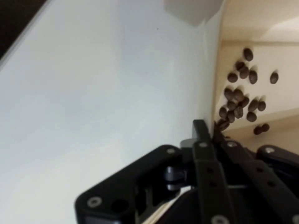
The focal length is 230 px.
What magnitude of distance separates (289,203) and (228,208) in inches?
0.81

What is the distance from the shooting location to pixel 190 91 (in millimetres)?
188

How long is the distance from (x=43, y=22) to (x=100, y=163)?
109mm

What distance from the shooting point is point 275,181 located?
87mm

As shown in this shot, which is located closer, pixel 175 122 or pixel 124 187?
pixel 124 187

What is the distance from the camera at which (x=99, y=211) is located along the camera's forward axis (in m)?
0.082

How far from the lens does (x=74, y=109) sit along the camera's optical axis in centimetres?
16.2

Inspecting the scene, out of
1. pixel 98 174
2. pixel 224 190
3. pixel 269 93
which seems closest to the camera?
pixel 224 190

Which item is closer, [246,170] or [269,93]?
[246,170]

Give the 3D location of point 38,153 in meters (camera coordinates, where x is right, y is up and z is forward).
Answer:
(-0.073, -0.028, 0.155)

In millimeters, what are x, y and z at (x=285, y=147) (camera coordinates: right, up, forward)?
(137, -36, 222)

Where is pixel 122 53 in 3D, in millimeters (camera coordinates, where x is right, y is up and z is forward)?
(-20, 44, 174)

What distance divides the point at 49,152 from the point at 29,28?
0.079m

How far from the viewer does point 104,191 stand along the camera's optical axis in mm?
92

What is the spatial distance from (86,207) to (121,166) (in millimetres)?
118

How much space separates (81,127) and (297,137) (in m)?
0.218

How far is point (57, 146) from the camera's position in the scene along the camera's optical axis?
16.2 centimetres

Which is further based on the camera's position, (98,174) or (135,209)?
(98,174)

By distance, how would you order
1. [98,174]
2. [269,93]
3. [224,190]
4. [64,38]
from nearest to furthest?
[224,190] → [64,38] → [98,174] → [269,93]

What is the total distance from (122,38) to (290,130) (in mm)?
205

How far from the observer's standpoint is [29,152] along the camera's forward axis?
0.152m

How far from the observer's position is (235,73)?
0.201 meters

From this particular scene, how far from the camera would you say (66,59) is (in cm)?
15.0
